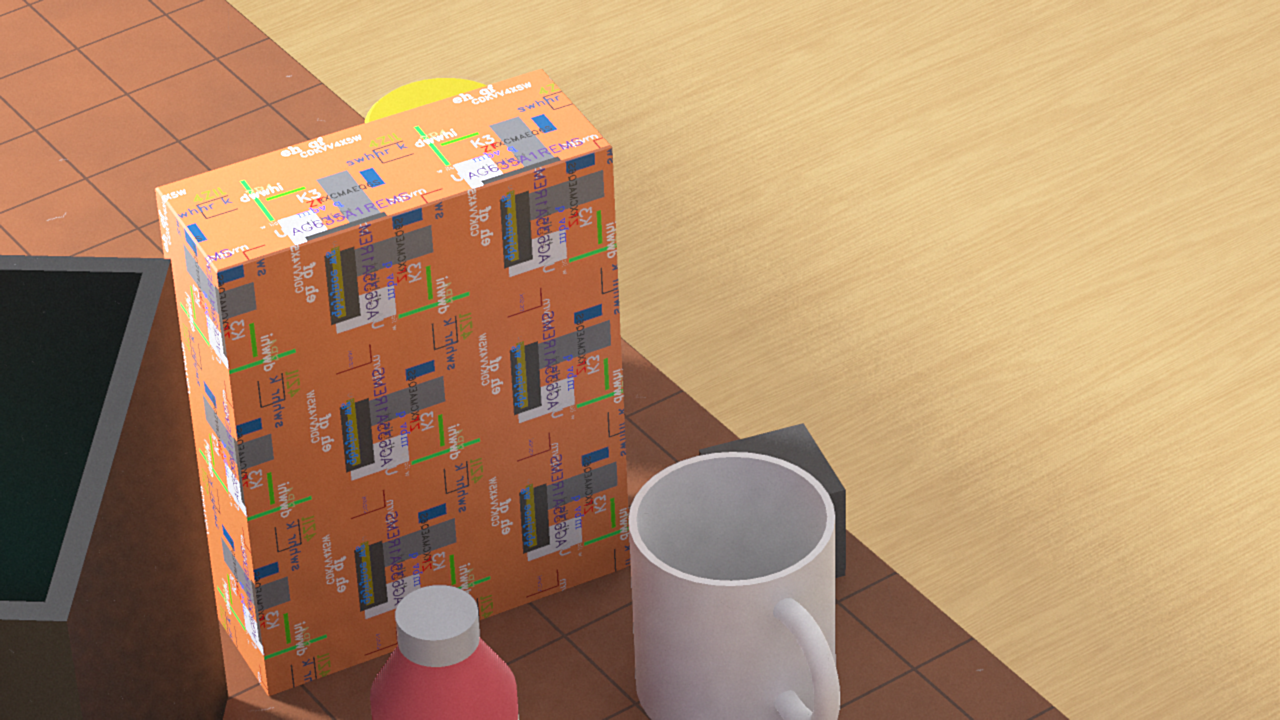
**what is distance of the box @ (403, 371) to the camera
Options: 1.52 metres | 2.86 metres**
1.52 metres

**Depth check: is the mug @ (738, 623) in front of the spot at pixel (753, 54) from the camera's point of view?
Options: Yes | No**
Yes

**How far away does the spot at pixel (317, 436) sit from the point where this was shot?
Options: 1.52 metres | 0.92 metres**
1.52 metres

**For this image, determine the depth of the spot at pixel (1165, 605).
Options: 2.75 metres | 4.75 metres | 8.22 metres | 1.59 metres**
2.75 metres

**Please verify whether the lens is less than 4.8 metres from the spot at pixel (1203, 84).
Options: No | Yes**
Yes

